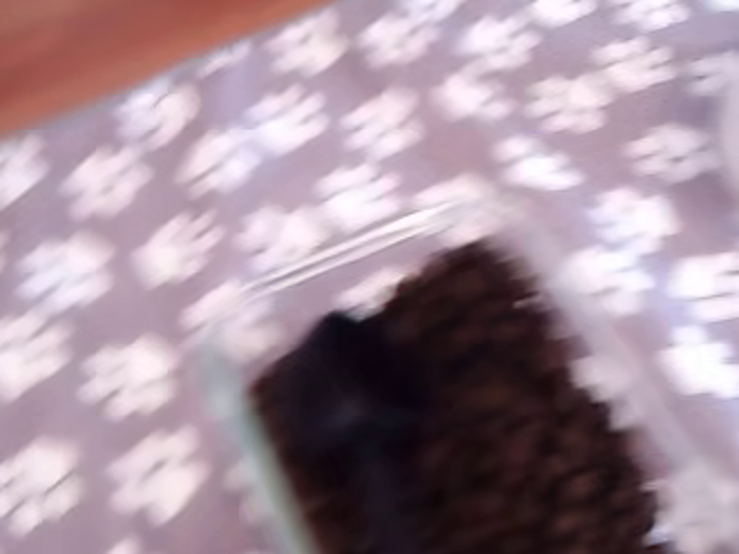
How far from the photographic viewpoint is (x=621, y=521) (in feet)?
0.975

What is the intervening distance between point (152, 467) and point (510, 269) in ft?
0.467

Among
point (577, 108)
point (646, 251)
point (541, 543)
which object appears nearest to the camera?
point (541, 543)

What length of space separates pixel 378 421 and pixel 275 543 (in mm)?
70

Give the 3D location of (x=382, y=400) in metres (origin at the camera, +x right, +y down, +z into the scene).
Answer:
(0.004, 0.038, 0.307)

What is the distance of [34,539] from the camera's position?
33.8 cm

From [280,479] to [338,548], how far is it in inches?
1.50

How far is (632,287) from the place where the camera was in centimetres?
38.6

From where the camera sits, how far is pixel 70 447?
35.8cm

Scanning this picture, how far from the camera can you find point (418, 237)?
409 millimetres

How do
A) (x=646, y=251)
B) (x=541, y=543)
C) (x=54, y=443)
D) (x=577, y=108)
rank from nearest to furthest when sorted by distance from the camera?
1. (x=541, y=543)
2. (x=54, y=443)
3. (x=646, y=251)
4. (x=577, y=108)

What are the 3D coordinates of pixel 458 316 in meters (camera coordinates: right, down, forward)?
(0.030, 0.013, 0.336)

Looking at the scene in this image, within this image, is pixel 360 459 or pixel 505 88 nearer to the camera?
pixel 360 459

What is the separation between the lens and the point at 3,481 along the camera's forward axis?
13.81 inches

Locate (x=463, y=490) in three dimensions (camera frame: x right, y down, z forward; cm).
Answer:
(2.9, 6.5, 30.3)

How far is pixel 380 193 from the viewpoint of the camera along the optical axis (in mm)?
422

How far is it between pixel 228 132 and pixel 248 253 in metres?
0.063

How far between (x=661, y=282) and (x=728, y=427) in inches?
2.60

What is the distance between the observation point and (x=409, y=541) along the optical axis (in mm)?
295

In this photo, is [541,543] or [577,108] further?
[577,108]

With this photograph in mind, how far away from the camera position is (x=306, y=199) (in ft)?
1.380

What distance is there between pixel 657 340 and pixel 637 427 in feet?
0.113
